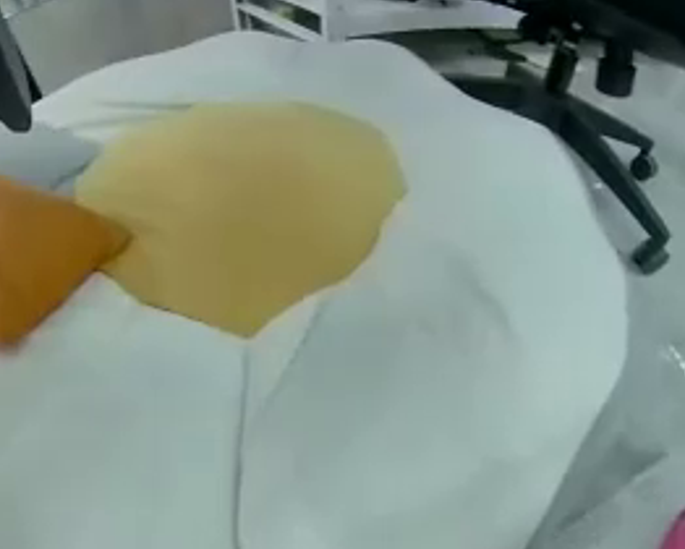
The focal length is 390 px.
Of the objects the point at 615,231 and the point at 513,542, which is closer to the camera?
the point at 513,542

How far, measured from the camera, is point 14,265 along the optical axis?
0.30m

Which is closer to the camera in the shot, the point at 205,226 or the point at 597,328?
the point at 597,328

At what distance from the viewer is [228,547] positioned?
0.695ft

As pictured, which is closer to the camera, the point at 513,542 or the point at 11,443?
the point at 513,542

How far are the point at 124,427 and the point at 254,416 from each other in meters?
0.11

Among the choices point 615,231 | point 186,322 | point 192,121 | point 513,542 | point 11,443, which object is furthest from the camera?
point 615,231

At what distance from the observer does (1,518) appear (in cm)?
20.7

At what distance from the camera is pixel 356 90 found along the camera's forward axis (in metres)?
0.54

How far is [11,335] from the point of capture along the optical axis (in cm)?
28.8

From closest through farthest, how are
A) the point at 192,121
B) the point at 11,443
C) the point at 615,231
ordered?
1. the point at 11,443
2. the point at 192,121
3. the point at 615,231

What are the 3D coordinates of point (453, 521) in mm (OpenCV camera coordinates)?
(71, 142, 202)

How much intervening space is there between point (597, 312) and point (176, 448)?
346 mm

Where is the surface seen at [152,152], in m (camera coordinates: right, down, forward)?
(-0.234, -0.167, 0.497)

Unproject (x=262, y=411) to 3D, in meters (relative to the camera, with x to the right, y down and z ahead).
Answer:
(-0.063, 0.105, 0.293)

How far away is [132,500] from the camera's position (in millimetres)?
227

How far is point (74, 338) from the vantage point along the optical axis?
0.33 m

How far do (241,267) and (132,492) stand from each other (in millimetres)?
238

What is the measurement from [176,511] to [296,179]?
347 millimetres

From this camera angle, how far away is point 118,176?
0.47 metres

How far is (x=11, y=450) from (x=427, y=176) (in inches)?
18.28

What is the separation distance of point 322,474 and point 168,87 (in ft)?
1.97

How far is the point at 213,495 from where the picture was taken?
24.2 centimetres
